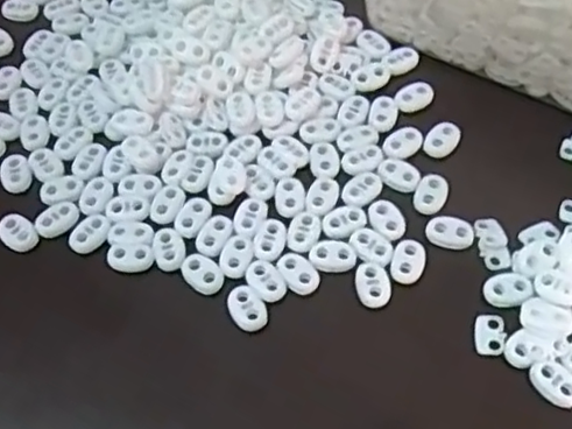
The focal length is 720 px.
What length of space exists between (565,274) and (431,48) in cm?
15.6

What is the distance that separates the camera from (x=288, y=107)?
39.3cm

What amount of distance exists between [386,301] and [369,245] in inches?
1.16

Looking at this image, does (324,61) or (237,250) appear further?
(324,61)

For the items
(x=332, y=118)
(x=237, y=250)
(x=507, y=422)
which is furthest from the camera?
(x=332, y=118)

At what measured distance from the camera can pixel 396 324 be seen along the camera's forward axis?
33.6 cm

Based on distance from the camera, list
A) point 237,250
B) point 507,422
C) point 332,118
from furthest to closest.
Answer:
point 332,118
point 237,250
point 507,422

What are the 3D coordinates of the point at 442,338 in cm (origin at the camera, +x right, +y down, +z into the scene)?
(7.1, 5.6, 33.0)

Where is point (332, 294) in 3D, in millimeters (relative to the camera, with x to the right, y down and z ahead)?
(22, 38, 342)

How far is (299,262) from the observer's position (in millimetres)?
347

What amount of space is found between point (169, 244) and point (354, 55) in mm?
157

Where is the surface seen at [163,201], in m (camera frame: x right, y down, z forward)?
(-0.062, -0.007, 0.368)

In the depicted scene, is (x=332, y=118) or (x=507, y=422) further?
(x=332, y=118)

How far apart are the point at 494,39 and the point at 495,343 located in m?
0.16

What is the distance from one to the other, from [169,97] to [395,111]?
4.85 inches

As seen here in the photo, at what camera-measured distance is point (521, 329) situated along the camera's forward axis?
323 mm

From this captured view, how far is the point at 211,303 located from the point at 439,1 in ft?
0.66

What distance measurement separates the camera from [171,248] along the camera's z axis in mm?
353

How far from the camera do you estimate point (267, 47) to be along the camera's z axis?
0.41 metres

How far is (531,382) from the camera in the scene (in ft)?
1.03

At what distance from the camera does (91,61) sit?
418mm

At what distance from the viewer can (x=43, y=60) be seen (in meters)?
0.42
